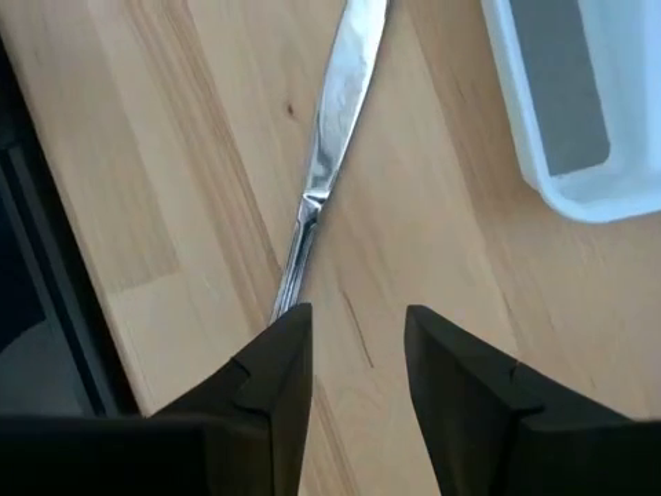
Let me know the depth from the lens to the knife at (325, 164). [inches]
8.1
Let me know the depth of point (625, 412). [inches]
8.2
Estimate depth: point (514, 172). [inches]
7.9
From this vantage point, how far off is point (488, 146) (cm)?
20.1
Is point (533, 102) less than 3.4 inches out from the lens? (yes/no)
No
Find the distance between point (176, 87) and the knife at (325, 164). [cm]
8.0
